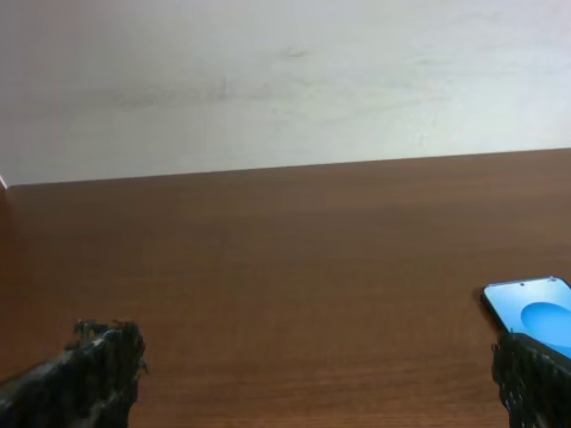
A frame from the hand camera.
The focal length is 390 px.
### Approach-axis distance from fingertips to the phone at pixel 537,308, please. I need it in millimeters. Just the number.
179

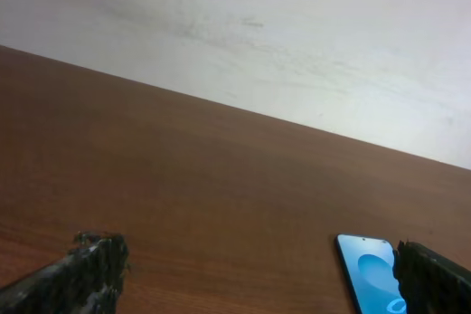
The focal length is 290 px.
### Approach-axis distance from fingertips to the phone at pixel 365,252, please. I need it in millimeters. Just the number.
187

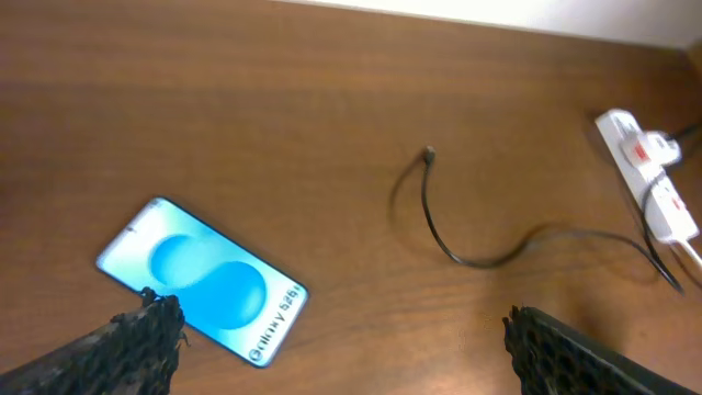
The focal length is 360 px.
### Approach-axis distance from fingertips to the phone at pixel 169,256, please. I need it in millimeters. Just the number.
171

